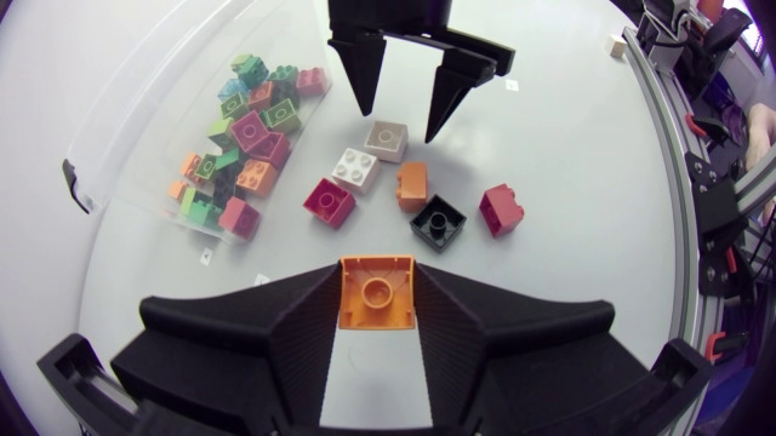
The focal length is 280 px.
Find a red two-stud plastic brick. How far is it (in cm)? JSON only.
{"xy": [330, 201], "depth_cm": 23.8}
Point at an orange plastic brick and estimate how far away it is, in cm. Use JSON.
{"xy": [257, 177], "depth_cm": 23.9}
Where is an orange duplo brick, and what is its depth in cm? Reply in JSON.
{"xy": [376, 304], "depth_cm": 10.6}
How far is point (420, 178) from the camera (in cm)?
21.1
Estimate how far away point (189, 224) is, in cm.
17.5
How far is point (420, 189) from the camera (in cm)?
20.7
